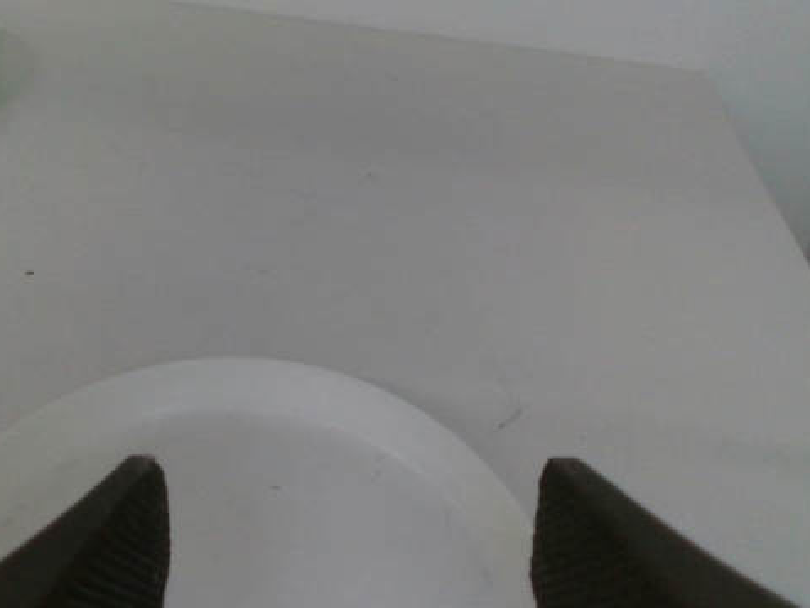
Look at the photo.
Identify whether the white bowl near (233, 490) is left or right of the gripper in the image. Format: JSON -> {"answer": "left"}
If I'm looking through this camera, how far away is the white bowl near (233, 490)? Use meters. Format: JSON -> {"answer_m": 0.248}
